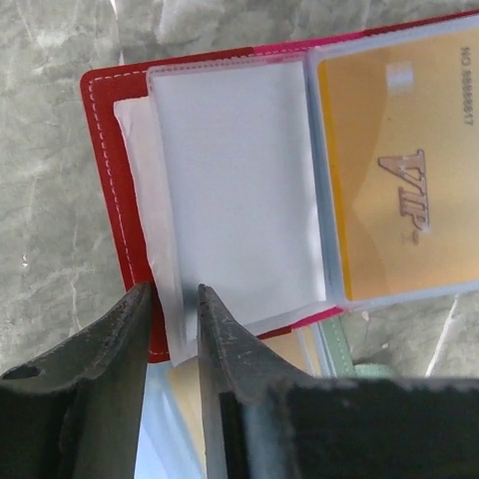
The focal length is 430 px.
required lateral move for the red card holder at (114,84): Left
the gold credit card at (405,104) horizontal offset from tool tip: Right 0.077 meters
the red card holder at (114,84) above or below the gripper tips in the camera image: Above
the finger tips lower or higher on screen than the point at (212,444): Higher
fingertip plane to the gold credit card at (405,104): 0.045 meters
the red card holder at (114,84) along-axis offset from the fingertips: 0.055 meters
